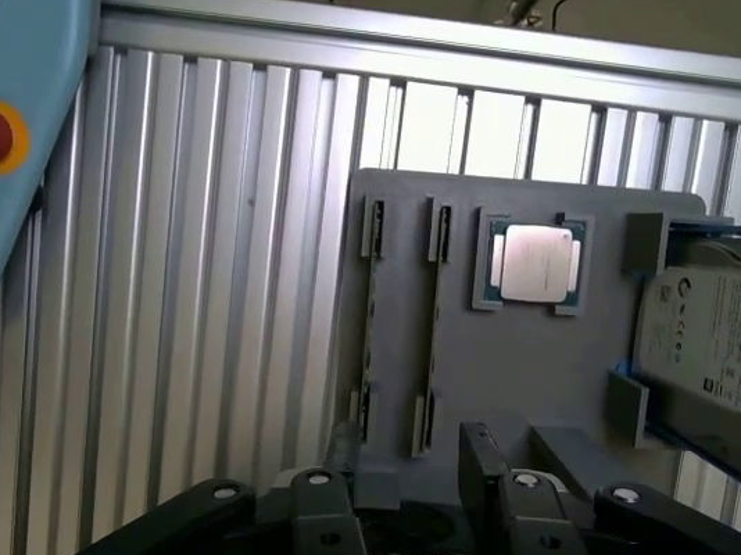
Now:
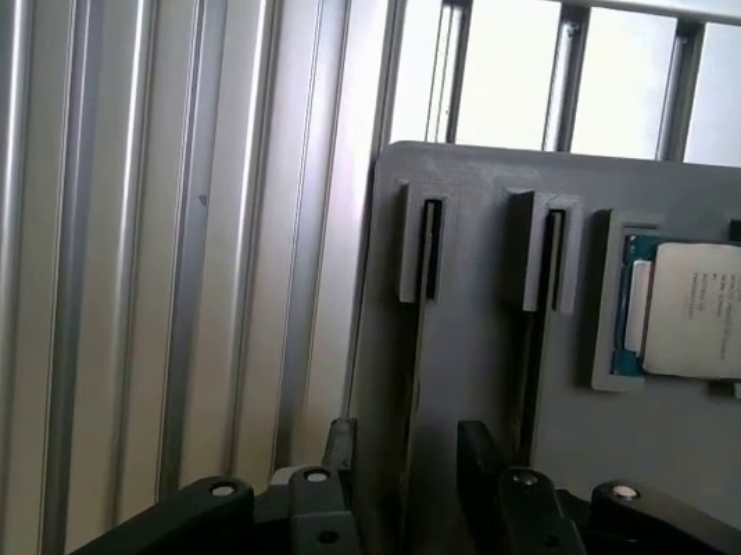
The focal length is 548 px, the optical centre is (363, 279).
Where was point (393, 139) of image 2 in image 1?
[361, 167]
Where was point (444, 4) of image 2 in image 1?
[390, 89]
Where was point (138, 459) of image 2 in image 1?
[213, 355]
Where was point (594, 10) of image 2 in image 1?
[476, 91]
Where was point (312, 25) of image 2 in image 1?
[314, 103]
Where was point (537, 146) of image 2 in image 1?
[443, 170]
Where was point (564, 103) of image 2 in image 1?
[460, 145]
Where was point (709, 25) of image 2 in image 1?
[544, 100]
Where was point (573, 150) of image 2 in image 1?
[465, 172]
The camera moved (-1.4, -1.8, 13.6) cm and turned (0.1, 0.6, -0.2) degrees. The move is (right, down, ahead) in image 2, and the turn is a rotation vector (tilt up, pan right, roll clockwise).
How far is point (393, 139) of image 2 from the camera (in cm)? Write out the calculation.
In image 1: (361, 167)
Lens distortion: small
Corrected for the turn = (361, 167) rotated by (-0.1, -0.6, 0.2) degrees = (356, 168)
Shift in x = 356 - 393 = -37 px
Pixels from centre = 356 - 363 = -7 px
Depth = (focal length * move right - pixels from centre * move ahead) / shift = (548 * (-1.4) - (-7) * 13.6) / (-37) = (-767.2 - (-95.2)) / (-37) = -672 / (-37) = 18.2 cm
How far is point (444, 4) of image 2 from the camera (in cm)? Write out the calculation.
In image 1: (390, 89)
Lens distortion: small
Corrected for the turn = (390, 89) rotated by (-0.1, -0.6, 0.2) degrees = (385, 90)
Shift in y = 90 - 4 = 86 px
Pixels from centre = 90 - 279 = -189 px
Depth = (focal length * move down - pixels from centre * move ahead) / shift = (548 * (-1.8) - (-189) * 13.6) / 86 = (-986.4 - (-2570.4)) / 86 = 1584 / 86 = 18.4 cm
